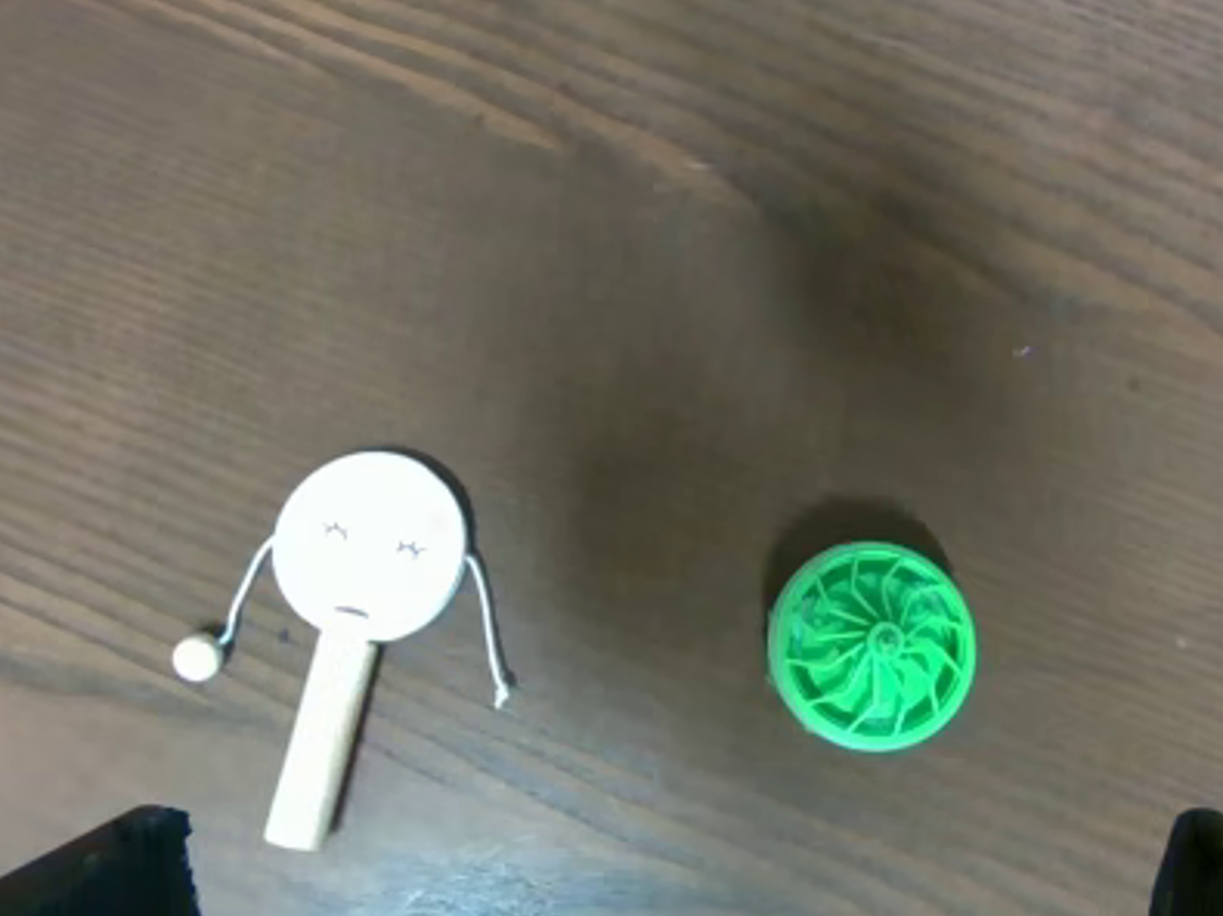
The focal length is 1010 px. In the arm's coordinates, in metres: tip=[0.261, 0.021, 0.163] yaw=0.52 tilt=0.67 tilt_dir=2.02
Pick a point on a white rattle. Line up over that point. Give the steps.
White rattle: at (376, 555)
Going straight down, the gripper lands at: (620, 775)
Gap right in the image ≈ -0.065 m
Gap up in the image ≈ 0.056 m
Image right, in the arm's axes = (cos(yaw), sin(yaw)) = (cos(0.52), sin(0.52)) = (0.868, 0.497)
Image up, in the arm's axes = (-sin(yaw), cos(yaw)) = (-0.497, 0.868)
Move = gap right × image right + gap up × image up = -0.065 × (0.868, 0.497) + 0.056 × (-0.497, 0.868) = (-0.084, 0.016) m
Goal = tip + move = (0.261, 0.021) + (-0.084, 0.016) = (0.177, 0.037) m
Distance to move = √((-0.084)² + 0.016²) = 0.086 m
Lined up already (within 0.02 m)? 0.086 ≥ 0.02, so no
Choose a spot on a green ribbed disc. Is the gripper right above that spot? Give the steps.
Green ribbed disc: at (871, 614)
Going straight down, the gripper lands at: (620, 775)
Gap right in the image ≈ 0.061 m
Gap up in the image ≈ 0.040 m
Image right, in the arm's axes = (cos(yaw), sin(yaw)) = (cos(0.52), sin(0.52)) = (0.868, 0.497)
Image up, in the arm's axes = (-sin(yaw), cos(yaw)) = (-0.497, 0.868)
Move = gap right × image right + gap up × image up = 0.061 × (0.868, 0.497) + 0.040 × (-0.497, 0.868) = (0.033, 0.065) m
Goal = tip + move = (0.261, 0.021) + (0.033, 0.065) = (0.294, 0.086) m
Distance to move = √(0.033² + 0.065²) = 0.073 m
Lined up (within 0.02 m)? 0.073 ≥ 0.02, so no
